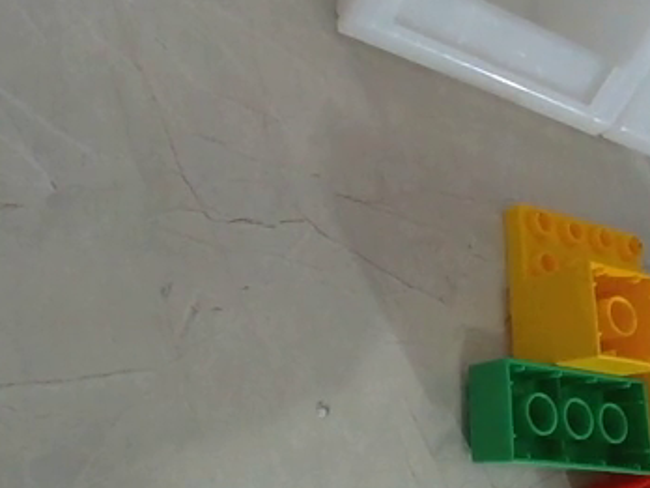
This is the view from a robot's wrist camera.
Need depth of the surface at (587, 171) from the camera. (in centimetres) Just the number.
32.5

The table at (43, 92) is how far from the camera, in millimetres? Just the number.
214

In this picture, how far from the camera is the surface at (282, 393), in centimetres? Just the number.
22.7

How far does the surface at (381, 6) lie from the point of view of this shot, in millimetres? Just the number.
237

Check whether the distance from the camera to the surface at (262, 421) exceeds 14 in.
No.

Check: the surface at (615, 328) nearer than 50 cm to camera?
Yes.

